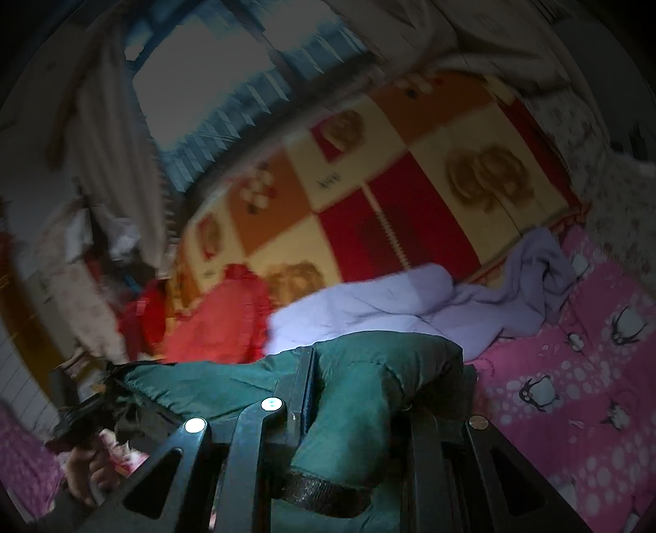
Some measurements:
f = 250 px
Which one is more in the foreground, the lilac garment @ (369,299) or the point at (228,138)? Should be the lilac garment @ (369,299).
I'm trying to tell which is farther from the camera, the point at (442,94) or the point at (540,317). I'd go with the point at (442,94).
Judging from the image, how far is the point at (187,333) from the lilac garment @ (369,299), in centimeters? Straight line: 53.4 cm.
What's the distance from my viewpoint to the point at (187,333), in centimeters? It's 64.9 cm away.
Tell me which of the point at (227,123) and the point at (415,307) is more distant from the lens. It's the point at (227,123).
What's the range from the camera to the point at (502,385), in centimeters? Looks like 24.6 cm.
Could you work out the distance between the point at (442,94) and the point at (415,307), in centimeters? Straight line: 47.5 cm.
